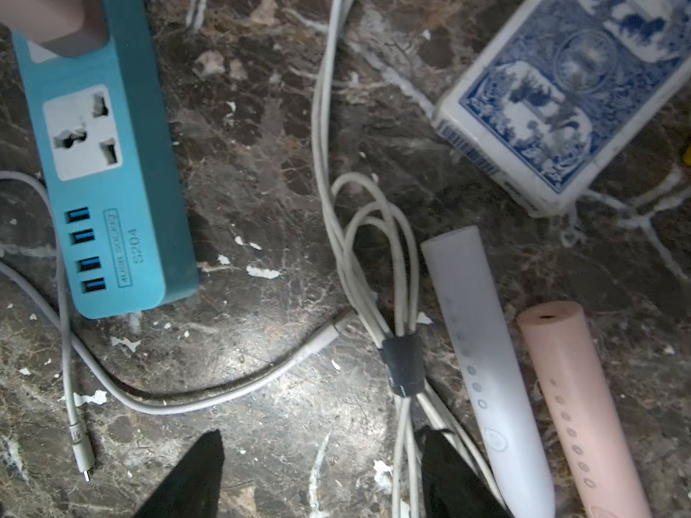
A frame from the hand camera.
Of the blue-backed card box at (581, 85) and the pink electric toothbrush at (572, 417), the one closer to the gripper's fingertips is the pink electric toothbrush.
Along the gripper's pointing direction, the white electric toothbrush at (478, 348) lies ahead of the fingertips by 4.8 centimetres.
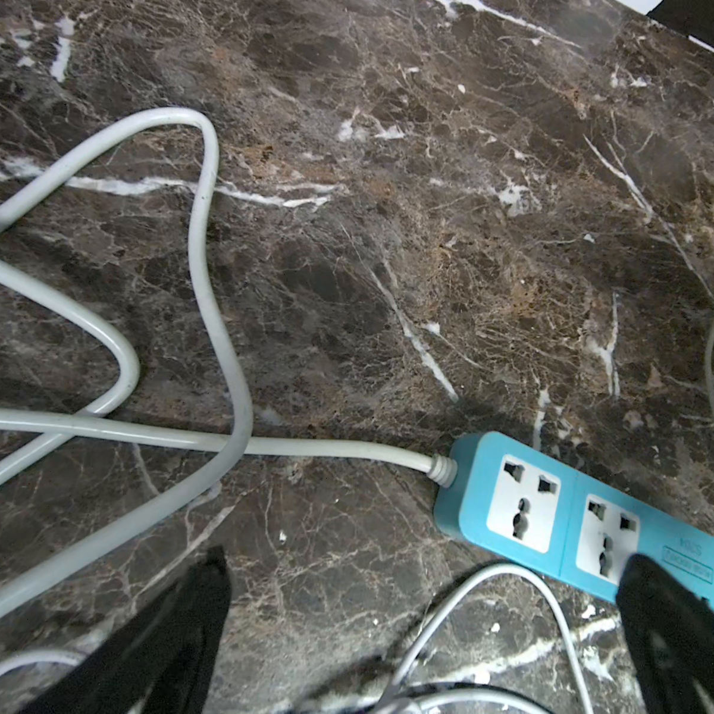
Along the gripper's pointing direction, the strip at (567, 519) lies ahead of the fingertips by 7.5 centimetres.
